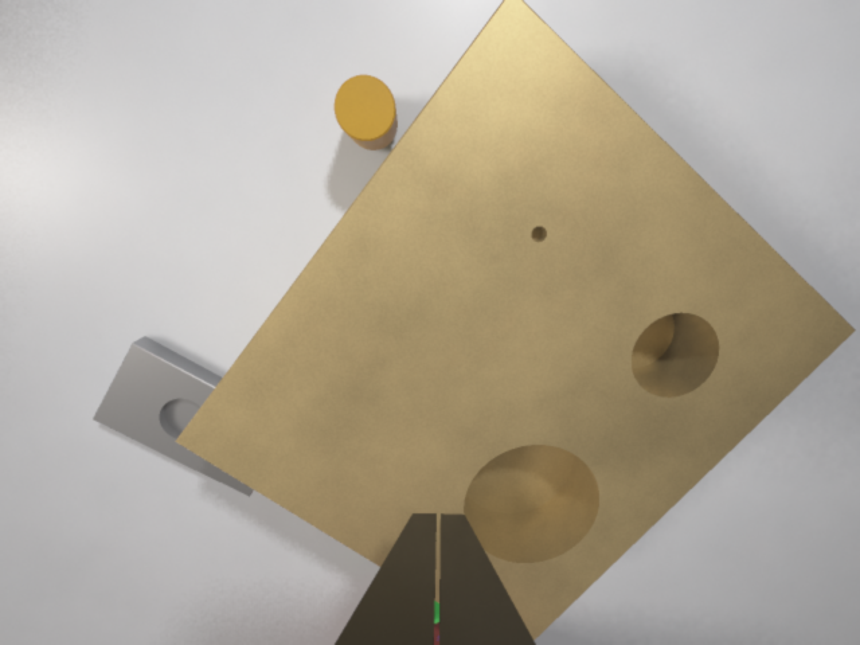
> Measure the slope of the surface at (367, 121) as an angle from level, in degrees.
0
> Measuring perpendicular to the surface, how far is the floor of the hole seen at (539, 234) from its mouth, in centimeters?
0.6
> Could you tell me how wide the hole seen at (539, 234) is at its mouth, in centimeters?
0.5
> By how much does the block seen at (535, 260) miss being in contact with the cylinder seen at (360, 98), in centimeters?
0.7
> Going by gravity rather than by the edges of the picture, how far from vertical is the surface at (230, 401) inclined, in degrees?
90
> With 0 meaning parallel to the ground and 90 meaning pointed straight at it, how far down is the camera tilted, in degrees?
74
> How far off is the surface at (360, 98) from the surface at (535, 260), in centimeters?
8.4
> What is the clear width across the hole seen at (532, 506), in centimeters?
5.2
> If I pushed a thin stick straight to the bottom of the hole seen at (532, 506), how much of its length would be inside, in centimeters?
3.0
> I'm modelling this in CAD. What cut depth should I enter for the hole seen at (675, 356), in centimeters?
2.9
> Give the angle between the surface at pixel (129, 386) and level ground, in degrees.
0
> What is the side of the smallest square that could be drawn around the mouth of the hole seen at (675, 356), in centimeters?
3.2
